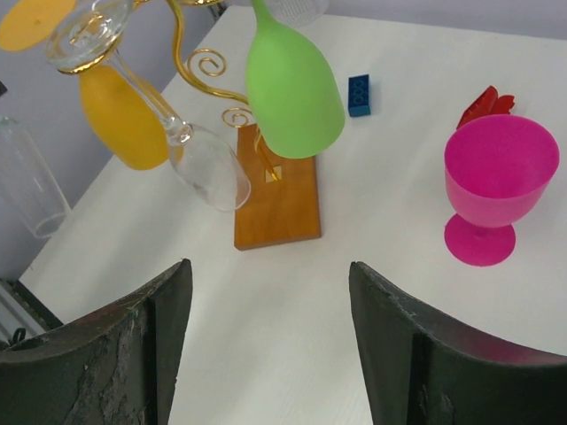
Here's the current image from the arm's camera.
depth from camera for the surface at (139, 164) -> ~0.412 metres
Checking: how far is the surface at (500, 152) from my camera right now? -> ~0.344 metres
Which is the more distant of the surface at (292, 223) and the surface at (313, 66)? -> the surface at (292, 223)
Find the depth of the surface at (492, 90). -> ~0.464 metres
